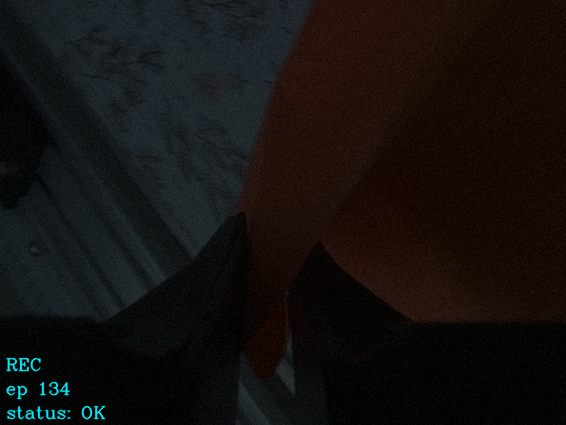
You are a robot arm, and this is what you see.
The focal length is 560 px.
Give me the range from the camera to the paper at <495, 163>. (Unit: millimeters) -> Roughly 146 mm from the viewpoint.
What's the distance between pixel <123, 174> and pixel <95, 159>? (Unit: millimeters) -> Looks like 24 mm.
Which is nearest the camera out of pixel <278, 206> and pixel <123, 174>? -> Pixel <278, 206> is nearer.
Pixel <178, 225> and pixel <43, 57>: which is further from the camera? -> Pixel <43, 57> lies farther out.
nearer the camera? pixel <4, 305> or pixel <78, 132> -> Pixel <78, 132>, I think.
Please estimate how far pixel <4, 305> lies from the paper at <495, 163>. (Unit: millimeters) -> About 359 mm.
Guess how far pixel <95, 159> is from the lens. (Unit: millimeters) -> Close to 287 mm.
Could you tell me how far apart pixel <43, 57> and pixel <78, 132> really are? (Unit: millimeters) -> 49 mm
